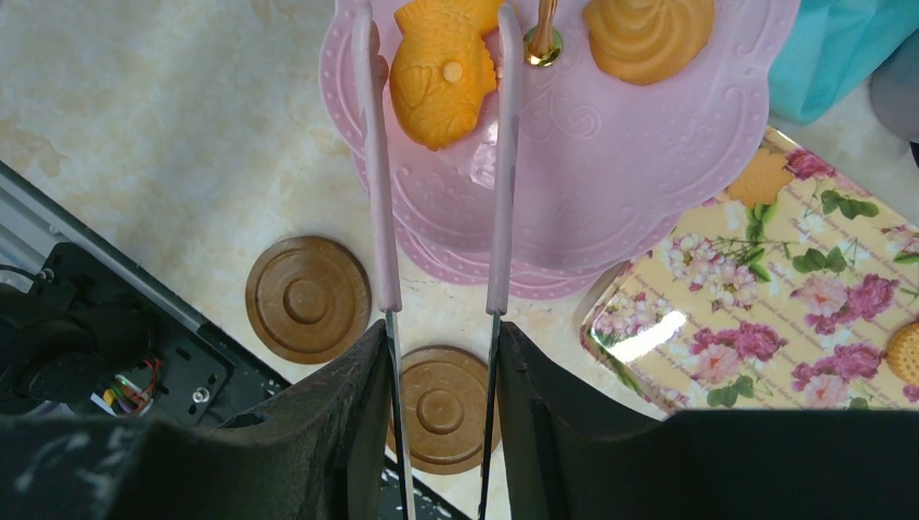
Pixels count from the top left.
Can you tell me whether the swirled cake at (648, 33) or the orange fish-shaped cake at (439, 70) is closer to the gripper's fingertips? The orange fish-shaped cake
Tell me if the top tier at (607, 163) is on the right or left side of the gripper as shown in the photo. Right
Tell me whether the top tier at (607, 163) needs to go down or up in the image to reach the swirled cake at (648, 33). Up
